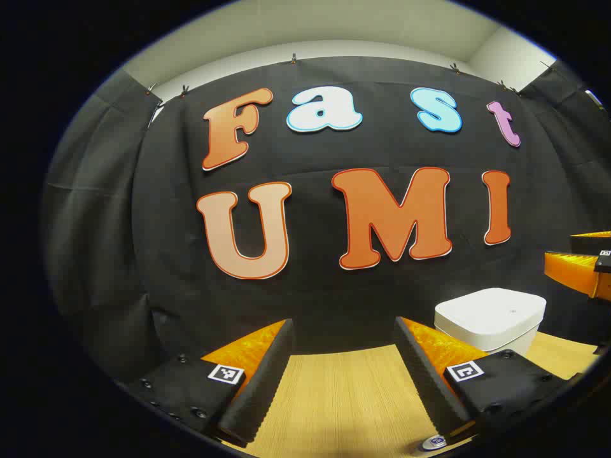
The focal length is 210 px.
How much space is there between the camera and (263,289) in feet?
1.945

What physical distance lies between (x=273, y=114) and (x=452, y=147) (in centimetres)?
64.0

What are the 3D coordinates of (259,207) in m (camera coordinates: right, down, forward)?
(-0.139, -0.073, 0.593)

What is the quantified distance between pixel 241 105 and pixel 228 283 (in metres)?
0.733

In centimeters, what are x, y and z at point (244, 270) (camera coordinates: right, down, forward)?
(-19.0, 14.1, 59.4)

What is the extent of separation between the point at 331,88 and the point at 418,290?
2.800 feet

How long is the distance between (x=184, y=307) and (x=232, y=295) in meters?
0.236

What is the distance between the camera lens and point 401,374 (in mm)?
401

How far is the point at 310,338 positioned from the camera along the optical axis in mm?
588

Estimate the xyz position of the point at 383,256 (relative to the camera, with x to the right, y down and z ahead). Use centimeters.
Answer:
(22.1, 9.1, 54.6)

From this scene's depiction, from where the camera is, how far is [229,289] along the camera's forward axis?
0.607m

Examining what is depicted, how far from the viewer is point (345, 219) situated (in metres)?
0.560

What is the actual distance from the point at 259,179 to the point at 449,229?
2.011 ft

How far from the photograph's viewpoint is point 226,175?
614mm

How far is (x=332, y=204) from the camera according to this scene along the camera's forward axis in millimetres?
566

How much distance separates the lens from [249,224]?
59.7 cm

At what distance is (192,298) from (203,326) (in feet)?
0.409

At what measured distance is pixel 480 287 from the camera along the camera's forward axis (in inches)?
19.05
